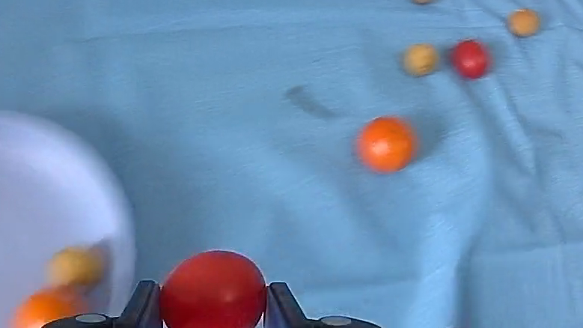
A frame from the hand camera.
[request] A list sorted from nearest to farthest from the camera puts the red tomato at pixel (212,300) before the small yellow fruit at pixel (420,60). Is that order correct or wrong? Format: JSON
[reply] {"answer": "correct"}
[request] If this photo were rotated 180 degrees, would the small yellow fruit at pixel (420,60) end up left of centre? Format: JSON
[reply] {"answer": "yes"}
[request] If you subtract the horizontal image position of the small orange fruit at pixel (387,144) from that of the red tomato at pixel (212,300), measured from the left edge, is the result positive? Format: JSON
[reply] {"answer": "no"}
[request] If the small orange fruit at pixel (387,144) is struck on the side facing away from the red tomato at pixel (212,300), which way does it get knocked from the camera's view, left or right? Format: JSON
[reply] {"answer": "left"}
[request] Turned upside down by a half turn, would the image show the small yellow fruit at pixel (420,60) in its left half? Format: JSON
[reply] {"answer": "yes"}
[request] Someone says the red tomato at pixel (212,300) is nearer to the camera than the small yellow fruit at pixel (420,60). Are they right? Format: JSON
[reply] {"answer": "yes"}
